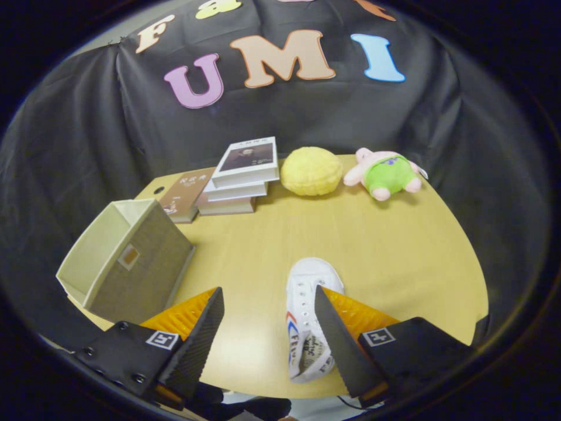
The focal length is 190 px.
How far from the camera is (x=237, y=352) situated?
0.686 ft

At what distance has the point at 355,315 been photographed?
0.300 feet

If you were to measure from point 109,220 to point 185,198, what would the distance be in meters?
0.240

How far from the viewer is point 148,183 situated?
0.916 m

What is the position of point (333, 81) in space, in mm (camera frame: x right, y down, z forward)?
(195, -531, 517)

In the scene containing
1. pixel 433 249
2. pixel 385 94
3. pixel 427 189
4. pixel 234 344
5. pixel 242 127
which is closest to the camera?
pixel 234 344

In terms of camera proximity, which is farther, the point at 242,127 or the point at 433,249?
the point at 242,127

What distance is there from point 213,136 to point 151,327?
896 mm

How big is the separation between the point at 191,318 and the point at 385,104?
0.813 m

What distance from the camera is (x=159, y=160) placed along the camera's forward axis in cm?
89.9

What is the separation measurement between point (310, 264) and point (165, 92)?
3.324 feet

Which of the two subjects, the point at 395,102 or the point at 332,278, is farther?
the point at 395,102

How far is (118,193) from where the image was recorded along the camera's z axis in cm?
75.5

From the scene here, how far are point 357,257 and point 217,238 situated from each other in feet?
0.982

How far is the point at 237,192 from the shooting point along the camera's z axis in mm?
449

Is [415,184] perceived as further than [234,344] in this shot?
Yes

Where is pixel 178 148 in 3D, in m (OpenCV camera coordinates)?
(-0.522, -0.377, 0.846)

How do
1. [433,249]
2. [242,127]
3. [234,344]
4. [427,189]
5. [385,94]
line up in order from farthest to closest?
[242,127]
[385,94]
[427,189]
[433,249]
[234,344]

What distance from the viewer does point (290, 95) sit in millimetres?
594

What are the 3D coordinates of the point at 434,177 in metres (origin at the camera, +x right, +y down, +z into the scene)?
(0.608, -0.157, 0.564)

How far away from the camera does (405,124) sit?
1.807 feet

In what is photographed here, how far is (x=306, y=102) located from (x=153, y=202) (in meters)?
0.635

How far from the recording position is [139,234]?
9.79 inches
